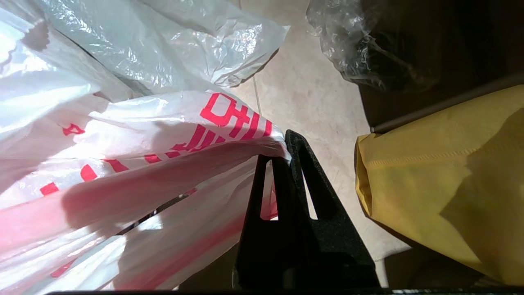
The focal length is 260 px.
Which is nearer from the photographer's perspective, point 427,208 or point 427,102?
point 427,208

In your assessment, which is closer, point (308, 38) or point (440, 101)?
point (440, 101)

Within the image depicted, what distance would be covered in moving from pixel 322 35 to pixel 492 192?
37.6 centimetres

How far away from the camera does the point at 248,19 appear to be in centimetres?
39.9

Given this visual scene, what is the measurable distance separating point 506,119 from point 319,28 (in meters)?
0.351

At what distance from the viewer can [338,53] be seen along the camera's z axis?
0.507 metres

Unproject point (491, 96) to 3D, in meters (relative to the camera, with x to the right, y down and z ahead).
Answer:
(0.244, -0.058, 0.278)

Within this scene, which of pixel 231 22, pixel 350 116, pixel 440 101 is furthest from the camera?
pixel 350 116

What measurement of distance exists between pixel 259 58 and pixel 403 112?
0.284m

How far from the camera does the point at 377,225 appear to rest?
48.9 cm

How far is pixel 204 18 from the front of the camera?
14.17 inches

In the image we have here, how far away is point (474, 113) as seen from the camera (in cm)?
29.5

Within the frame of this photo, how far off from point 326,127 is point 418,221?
0.718 feet

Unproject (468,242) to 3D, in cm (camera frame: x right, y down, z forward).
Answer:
(28.8, 12.9, 36.4)

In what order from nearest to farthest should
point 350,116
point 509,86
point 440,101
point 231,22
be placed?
point 509,86, point 231,22, point 440,101, point 350,116

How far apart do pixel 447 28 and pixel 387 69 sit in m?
0.128

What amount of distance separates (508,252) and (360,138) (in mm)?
261

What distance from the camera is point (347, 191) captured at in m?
0.487

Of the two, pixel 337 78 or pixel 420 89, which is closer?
pixel 420 89

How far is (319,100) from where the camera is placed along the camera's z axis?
0.507 metres

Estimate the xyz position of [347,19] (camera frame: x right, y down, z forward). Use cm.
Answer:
(15.5, -23.6, 47.6)

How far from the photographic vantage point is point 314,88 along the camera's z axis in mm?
508

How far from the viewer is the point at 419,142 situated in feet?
1.214
